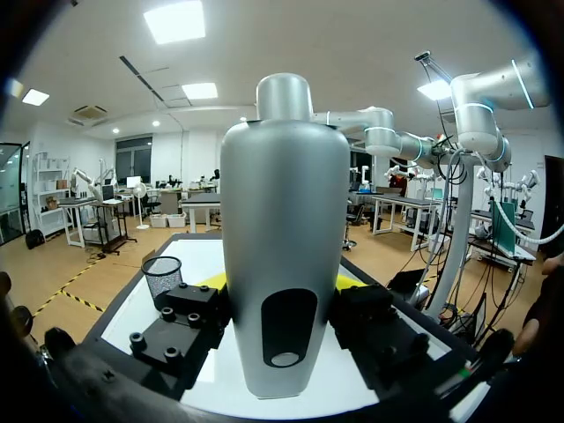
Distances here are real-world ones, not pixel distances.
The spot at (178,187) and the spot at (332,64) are 4.28 m apart.
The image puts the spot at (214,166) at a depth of 4.97 m.
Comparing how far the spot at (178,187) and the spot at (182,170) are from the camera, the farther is the spot at (182,170).
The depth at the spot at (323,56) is 1.81 m.
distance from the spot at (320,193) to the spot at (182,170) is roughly 5.79 m
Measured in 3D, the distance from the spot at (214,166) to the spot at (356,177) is 4.15 m.
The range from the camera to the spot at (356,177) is 5.22 m.
